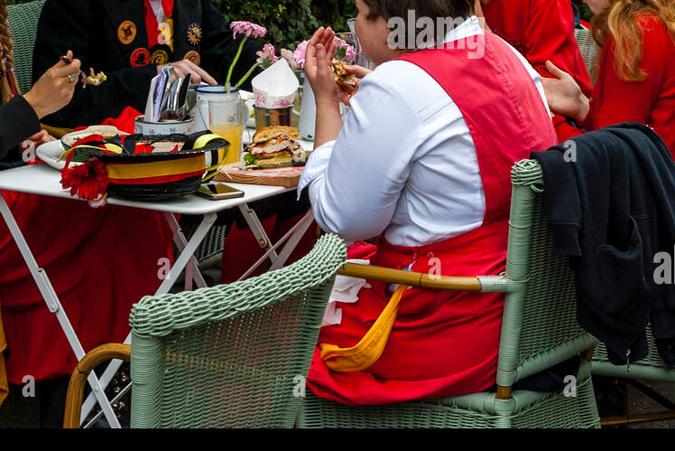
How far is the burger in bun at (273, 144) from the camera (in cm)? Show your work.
Opposite edges: (248, 150), (306, 150)
Actual size ~ 15.4 cm
Apparent size = 306 - 248 = 58 px
Focal length ~ 1240 px
Distance = focal length * actual size / apparent size = 1240 * 15.4 / 58 = 329.2 cm
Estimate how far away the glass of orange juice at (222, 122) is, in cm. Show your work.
Opposite edges: (223, 85), (220, 164)
Actual size ~ 21.4 cm
Apparent size = sqrt((223 - 220)**2 + (164 - 85)**2) = 79 px
Distance = focal length * actual size / apparent size = 1240 * 21.4 / 79 = 335.9 cm
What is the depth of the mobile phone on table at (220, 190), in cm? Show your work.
Opposite edges: (197, 189), (244, 193)
Actual size ~ 11.3 cm
Apparent size = sqrt((244 - 197)**2 + (193 - 189)**2) = 47 px
Distance = focal length * actual size / apparent size = 1240 * 11.3 / 47 = 298.1 cm
